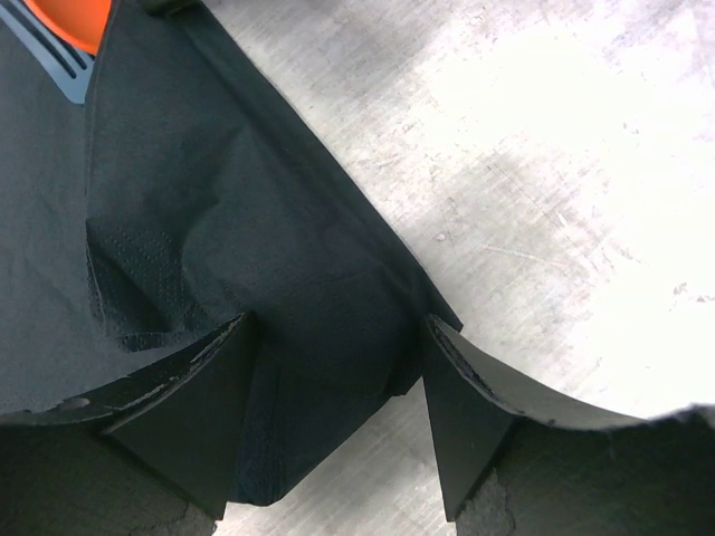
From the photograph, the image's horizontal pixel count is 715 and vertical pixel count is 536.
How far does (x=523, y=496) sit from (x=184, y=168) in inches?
5.30

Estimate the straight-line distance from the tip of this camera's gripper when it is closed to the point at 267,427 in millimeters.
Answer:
44

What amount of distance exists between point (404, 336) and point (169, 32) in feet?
0.433

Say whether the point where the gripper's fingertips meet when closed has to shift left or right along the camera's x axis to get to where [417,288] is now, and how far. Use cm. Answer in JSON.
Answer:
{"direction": "right", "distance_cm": 2.7}

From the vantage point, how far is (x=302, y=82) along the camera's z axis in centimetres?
15.3

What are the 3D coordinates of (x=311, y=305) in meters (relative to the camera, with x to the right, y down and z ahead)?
(-0.015, 0.011, 0.149)

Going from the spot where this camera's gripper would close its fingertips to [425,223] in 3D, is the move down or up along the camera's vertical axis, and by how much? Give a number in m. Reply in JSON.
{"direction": "up", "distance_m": 0.034}

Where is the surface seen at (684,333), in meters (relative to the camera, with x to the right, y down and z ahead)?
(0.120, 0.022, 0.158)

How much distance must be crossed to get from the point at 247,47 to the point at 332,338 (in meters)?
0.106

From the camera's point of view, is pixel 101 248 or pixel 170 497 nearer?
pixel 170 497

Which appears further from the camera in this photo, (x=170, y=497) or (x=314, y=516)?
(x=314, y=516)

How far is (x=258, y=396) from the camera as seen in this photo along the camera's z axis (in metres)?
0.151

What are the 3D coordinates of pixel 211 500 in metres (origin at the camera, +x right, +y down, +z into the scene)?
(-0.034, 0.054, 0.103)

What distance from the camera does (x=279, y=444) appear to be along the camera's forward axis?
0.152m

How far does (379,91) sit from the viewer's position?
0.154 m

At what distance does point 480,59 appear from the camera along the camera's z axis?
0.507 feet

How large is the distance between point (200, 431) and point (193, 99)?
10.9 centimetres

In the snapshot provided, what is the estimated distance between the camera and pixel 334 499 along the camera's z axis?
156 millimetres

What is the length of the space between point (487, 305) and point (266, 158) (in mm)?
93

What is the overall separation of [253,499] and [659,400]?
5.94 inches

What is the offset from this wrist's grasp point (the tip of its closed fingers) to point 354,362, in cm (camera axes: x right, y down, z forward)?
(0.5, 1.4, 0.2)

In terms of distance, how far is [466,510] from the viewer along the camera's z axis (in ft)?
0.300

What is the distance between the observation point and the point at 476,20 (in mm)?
154

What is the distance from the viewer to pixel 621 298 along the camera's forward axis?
0.516ft
